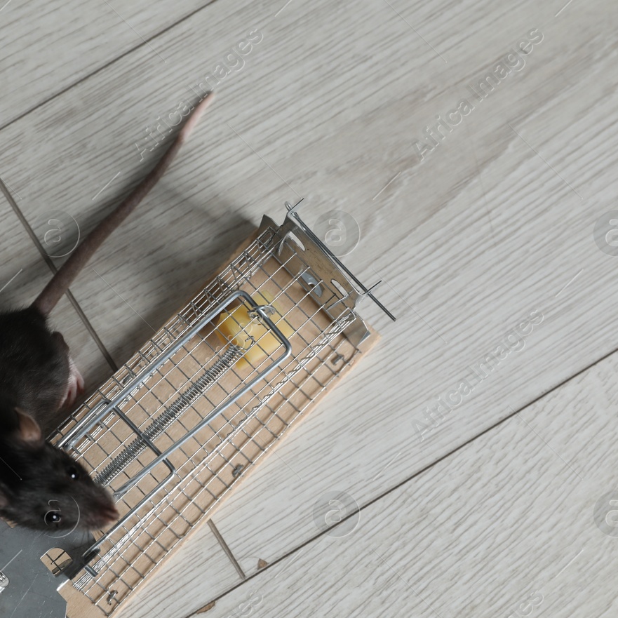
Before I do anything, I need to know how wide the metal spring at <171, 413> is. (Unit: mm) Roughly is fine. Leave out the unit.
6
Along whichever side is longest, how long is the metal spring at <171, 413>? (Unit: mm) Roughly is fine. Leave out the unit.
84
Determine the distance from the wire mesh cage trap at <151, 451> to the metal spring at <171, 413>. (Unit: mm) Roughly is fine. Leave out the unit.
20
